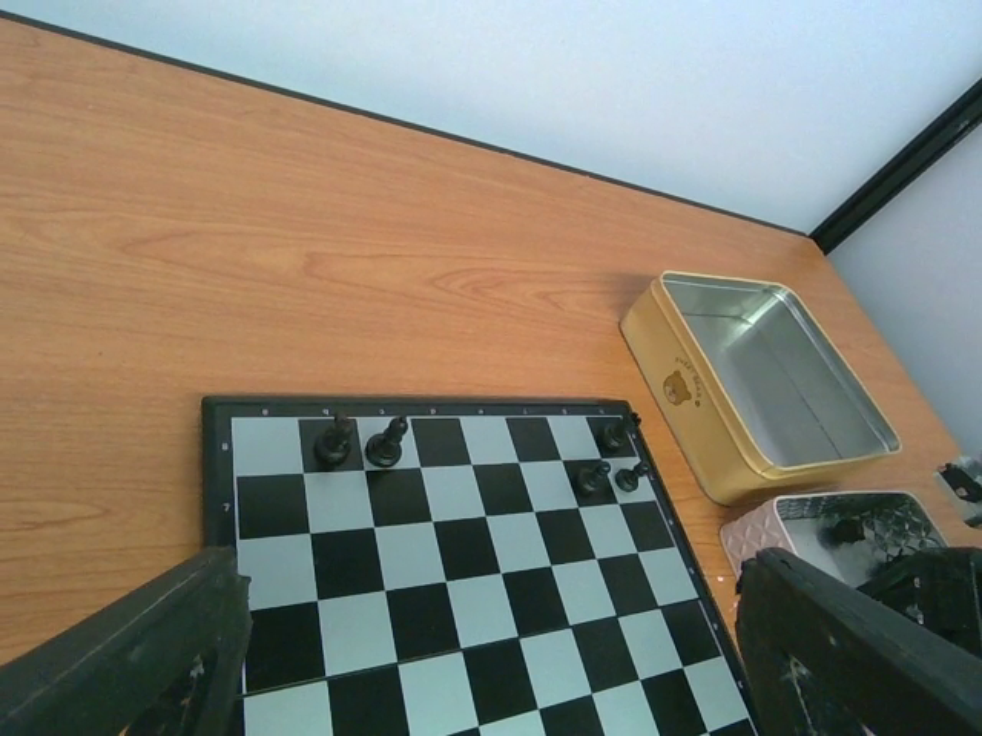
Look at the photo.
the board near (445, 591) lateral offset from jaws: left 2.3 centimeters
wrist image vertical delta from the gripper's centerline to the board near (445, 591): down 15.0 centimeters
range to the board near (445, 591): 29.4 centimeters
